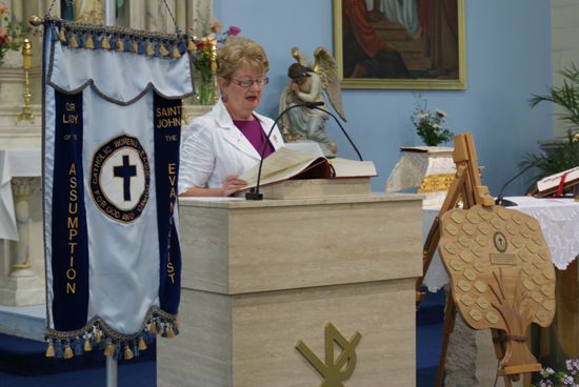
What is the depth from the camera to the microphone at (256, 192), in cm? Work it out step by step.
Edge pixels: (245, 195), (359, 151)
Real span across the view ≈ 35.9 cm
Span in the image = √((359 - 245)² + (195 - 151)²) = 122 px
Focal length ≈ 1260 px
Depth = focal length · real span / span in the image = 1260 · 35.9 / 122 = 370.8 cm
